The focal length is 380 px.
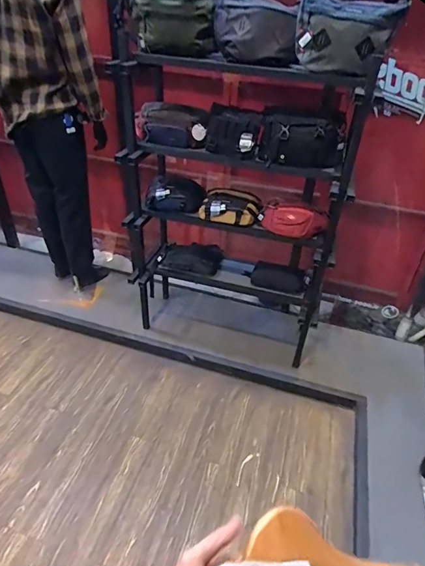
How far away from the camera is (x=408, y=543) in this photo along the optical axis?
1317 mm

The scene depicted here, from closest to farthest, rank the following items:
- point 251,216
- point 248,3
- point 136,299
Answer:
1. point 248,3
2. point 251,216
3. point 136,299

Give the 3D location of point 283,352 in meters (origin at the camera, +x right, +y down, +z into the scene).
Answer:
(0.378, 0.368, 2.016)

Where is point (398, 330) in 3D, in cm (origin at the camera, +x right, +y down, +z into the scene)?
(104.7, 26.7, 212.1)

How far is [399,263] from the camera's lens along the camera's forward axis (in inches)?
85.95

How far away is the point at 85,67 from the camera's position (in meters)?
1.535

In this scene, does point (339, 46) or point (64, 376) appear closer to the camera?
point (339, 46)

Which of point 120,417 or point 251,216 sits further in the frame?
point 120,417

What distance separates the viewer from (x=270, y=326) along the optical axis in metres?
2.171

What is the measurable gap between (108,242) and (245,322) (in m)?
1.087

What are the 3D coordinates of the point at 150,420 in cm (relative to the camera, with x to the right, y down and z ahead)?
(-27.3, 61.3, 173.0)

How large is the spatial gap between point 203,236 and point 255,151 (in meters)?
0.934

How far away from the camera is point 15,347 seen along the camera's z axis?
2.045 meters

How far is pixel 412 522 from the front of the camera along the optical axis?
1.367 meters

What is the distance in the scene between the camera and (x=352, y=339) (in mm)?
2015

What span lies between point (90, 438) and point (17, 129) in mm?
1360

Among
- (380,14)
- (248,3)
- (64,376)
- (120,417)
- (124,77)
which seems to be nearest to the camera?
(380,14)

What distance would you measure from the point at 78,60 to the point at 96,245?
4.134 ft

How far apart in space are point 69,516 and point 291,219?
4.528ft

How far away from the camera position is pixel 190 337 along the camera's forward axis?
2.122 m

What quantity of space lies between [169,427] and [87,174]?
4.544 feet

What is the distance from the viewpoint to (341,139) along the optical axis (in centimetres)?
134.2

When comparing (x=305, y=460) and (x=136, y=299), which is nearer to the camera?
(x=305, y=460)
